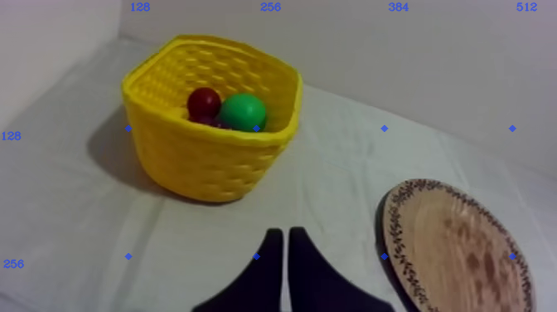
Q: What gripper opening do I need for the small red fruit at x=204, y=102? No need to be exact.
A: It's about 0.05 m across.
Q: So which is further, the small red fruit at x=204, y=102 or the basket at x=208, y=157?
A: The small red fruit.
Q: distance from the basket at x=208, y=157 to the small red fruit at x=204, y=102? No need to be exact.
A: Roughly 0.16 m in a straight line.
